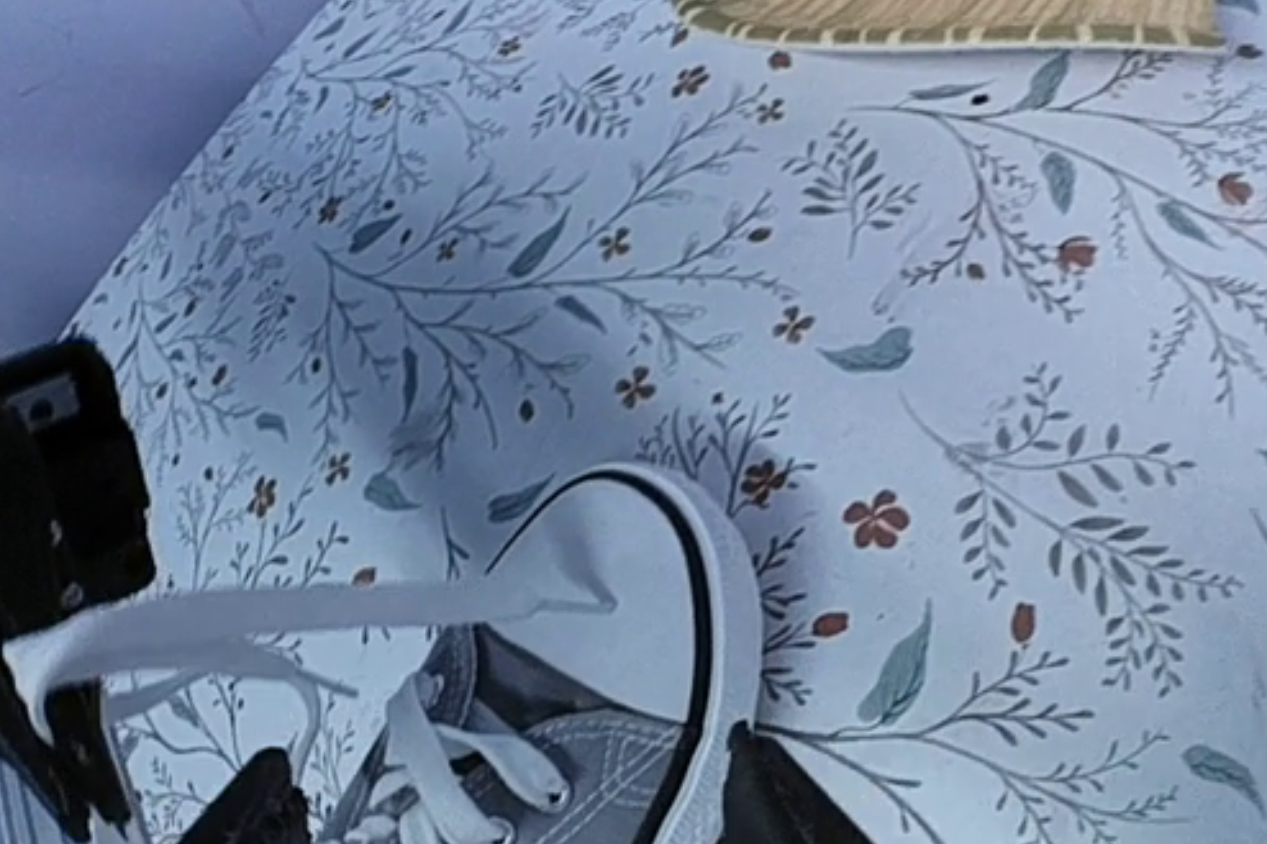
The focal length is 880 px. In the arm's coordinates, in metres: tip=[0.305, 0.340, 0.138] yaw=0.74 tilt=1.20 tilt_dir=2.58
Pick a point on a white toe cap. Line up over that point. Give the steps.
White toe cap: pixel (642, 575)
Going straight down, the gripper lands at: (819, 830)
Offset right in the picture: about -0.021 m
Offset up in the picture: about 0.061 m
Picture right, in the arm's axes = (cos(yaw), sin(yaw)) = (cos(0.74), sin(0.74)) = (0.738, 0.674)
Picture up, in the arm's axes = (-sin(yaw), cos(yaw)) = (-0.674, 0.738)
Move = offset right * picture right + offset up * picture up = -0.021 * (0.738, 0.674) + 0.061 * (-0.674, 0.738) = (-0.057, 0.031) m
Target = tip + move = (0.305, 0.340) + (-0.057, 0.031) = (0.248, 0.371) m
Distance to move = sqrt((-0.057)^2 + 0.031^2) = 0.065 m
Lined up before moving (within 0.02 m)? 0.065 >= 0.02, so no
